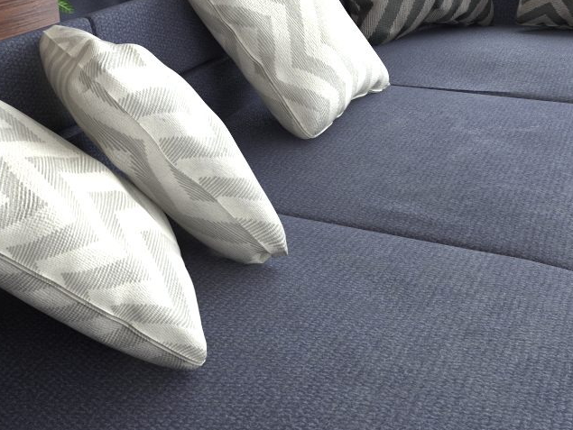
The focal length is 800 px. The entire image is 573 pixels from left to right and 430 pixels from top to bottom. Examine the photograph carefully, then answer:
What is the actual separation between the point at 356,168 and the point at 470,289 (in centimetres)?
45

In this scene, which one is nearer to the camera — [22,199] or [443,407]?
[22,199]

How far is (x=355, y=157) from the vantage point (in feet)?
5.07

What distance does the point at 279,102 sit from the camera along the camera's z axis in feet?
5.26

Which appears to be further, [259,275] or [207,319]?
[259,275]

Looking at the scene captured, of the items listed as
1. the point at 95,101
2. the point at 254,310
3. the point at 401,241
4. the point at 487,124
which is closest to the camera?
the point at 95,101

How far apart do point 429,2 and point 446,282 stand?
1.51 metres

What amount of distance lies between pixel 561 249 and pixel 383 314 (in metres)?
0.36

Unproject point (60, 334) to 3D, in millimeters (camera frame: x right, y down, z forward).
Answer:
(-281, 150, 980)

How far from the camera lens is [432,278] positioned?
1.14m

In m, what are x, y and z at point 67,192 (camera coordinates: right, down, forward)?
(-0.24, -0.02, 0.86)

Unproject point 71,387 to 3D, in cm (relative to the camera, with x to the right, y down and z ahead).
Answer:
(-24, 19, 88)

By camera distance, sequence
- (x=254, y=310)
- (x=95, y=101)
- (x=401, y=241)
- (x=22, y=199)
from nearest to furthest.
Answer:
(x=22, y=199)
(x=95, y=101)
(x=254, y=310)
(x=401, y=241)

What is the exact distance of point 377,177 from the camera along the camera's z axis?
1.46m

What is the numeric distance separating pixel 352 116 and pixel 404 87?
329 mm

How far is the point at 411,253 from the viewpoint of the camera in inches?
47.7

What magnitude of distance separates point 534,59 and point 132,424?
1.66 metres

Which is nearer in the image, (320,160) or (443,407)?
(443,407)

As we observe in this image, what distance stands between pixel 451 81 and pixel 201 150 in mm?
1194

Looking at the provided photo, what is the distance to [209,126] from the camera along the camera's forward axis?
1.10 m

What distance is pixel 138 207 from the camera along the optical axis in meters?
0.96

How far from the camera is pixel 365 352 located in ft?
3.12

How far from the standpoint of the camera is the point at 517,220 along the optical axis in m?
1.31
